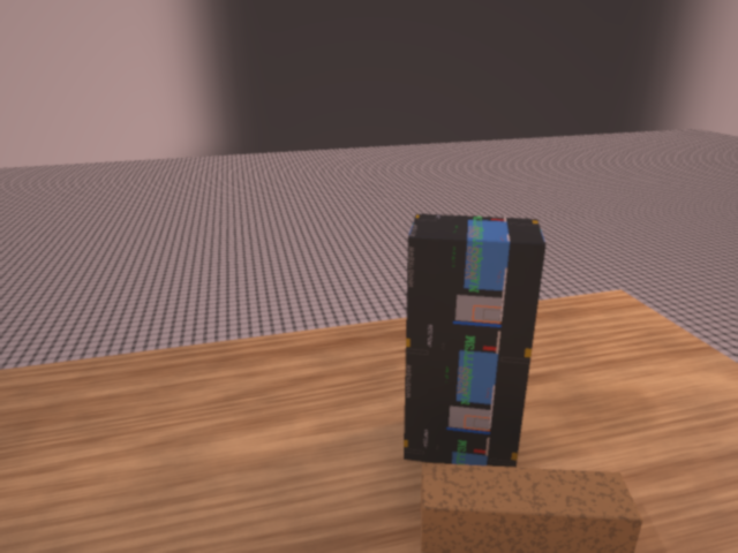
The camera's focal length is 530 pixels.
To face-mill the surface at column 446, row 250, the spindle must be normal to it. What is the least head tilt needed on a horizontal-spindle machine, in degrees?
0 deg
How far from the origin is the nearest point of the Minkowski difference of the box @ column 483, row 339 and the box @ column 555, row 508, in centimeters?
3.2 cm
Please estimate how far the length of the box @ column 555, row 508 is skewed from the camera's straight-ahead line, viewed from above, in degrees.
85 deg
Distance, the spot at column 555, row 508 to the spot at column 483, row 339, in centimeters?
10.6 cm
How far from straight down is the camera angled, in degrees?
66 deg
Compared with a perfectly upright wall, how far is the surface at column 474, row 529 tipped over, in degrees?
0 deg
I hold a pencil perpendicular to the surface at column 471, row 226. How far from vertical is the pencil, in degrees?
0 deg
